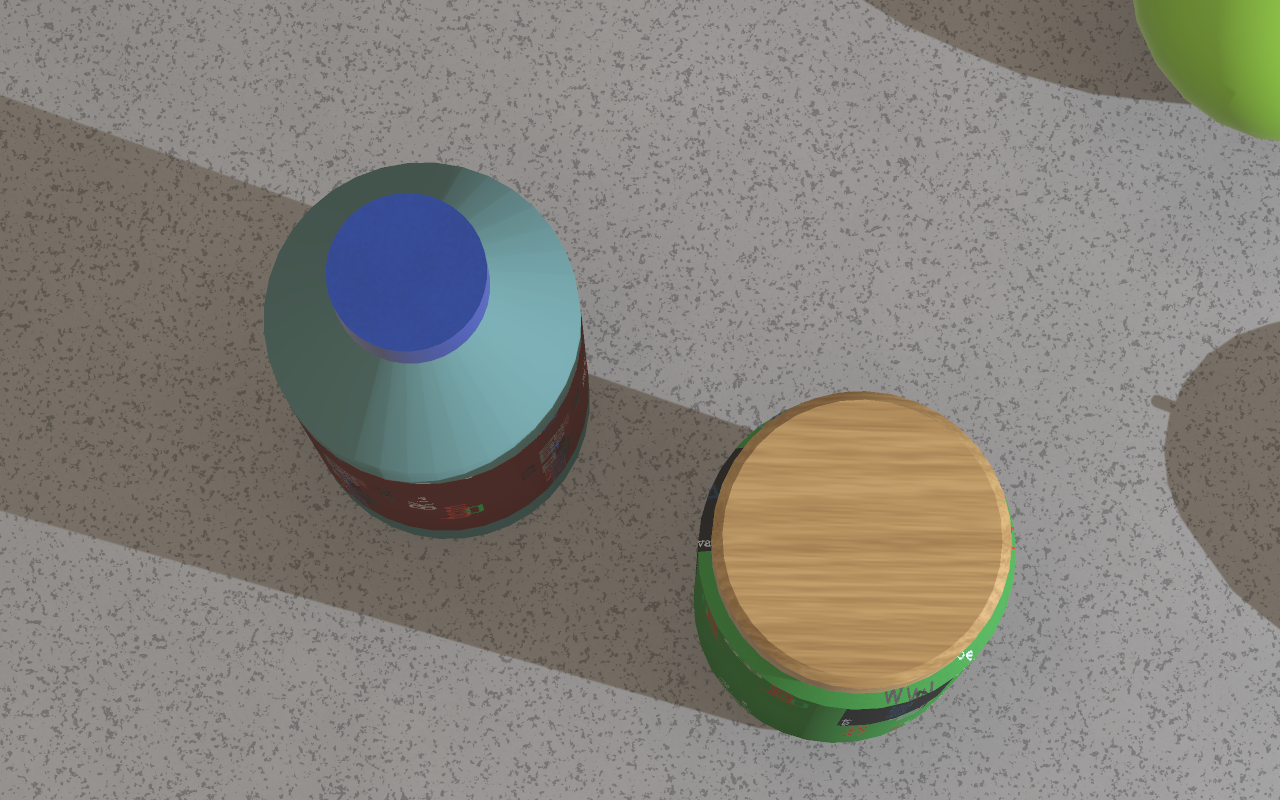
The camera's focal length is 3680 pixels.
Q1. How far away does pixel column 509, row 498 sit from the point where this was shot?
1: 45.1 in
2: 30.9 in
A1. 2

Q2. I need to know if the jar near column 850, row 565 is closer than 12 in to the camera.
1: Yes
2: No
A2. 2

Q3. depth of the bottle near column 432, row 347
1: 42.6 in
2: 26.8 in
A3. 2

